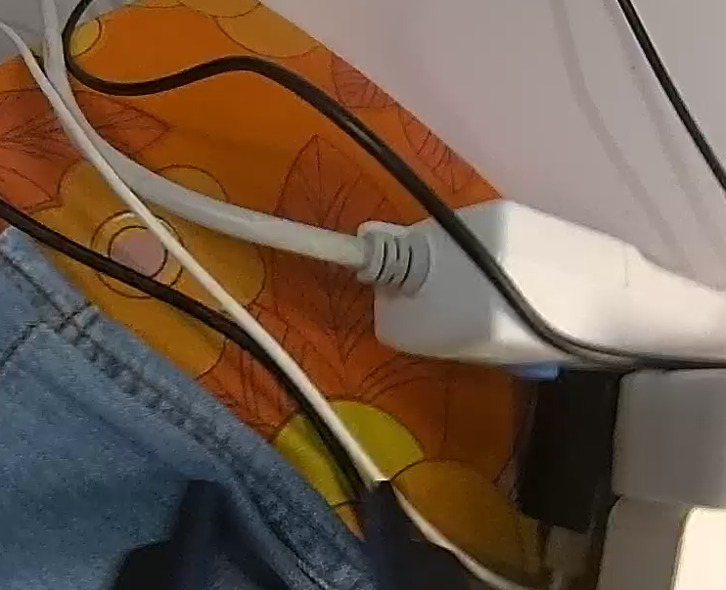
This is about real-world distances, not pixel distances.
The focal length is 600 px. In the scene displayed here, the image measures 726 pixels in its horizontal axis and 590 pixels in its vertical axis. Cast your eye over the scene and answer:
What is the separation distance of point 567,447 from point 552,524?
0.028m

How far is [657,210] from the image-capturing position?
22.5 centimetres

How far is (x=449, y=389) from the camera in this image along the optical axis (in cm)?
20.5

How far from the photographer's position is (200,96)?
210mm

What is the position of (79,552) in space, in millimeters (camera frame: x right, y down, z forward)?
(-70, 64, 128)

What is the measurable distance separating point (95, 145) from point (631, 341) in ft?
0.538

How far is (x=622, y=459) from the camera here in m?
0.159

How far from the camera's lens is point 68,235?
16.4cm

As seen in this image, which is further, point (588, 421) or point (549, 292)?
point (588, 421)

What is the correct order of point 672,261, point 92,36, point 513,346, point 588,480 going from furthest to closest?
point 672,261 > point 92,36 > point 588,480 > point 513,346

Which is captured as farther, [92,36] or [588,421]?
[92,36]

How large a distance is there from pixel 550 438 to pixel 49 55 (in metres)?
0.214

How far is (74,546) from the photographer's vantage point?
0.423 feet

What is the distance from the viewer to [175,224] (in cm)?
17.7

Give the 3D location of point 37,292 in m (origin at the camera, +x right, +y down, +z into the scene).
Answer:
(-0.089, -0.002, 0.148)

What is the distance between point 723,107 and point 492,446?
150 mm

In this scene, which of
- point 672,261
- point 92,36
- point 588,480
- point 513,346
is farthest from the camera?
point 672,261

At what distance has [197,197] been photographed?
0.151 m

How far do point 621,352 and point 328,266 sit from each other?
0.324ft

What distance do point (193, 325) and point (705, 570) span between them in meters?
0.171

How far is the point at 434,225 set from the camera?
15.4cm

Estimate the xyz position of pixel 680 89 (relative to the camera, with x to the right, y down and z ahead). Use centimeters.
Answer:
(11.6, -7.6, 18.7)

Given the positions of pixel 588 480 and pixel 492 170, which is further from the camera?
pixel 492 170
